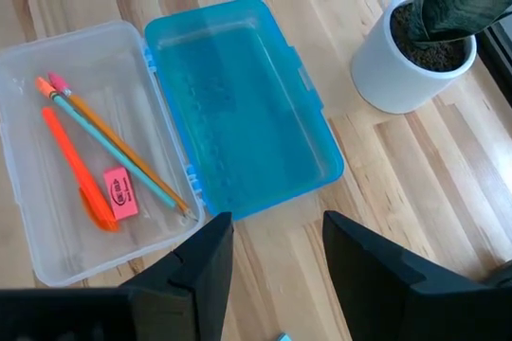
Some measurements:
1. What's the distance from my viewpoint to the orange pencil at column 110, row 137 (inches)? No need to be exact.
About 11 inches
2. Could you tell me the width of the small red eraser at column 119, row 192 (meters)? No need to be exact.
About 0.02 meters
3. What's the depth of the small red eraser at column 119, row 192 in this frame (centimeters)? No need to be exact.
About 27 centimeters
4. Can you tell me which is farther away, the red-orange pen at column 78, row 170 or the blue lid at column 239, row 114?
The blue lid
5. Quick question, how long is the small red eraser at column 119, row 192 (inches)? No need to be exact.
About 2 inches
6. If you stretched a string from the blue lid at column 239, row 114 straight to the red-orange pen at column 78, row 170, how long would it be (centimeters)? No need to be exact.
About 16 centimeters
